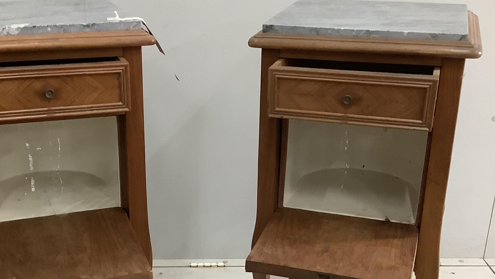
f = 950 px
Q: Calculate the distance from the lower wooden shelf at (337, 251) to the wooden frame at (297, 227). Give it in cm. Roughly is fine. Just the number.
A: 11
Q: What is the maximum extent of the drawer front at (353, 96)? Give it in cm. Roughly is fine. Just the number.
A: 29
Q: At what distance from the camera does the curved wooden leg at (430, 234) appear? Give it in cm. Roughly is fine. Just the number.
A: 174
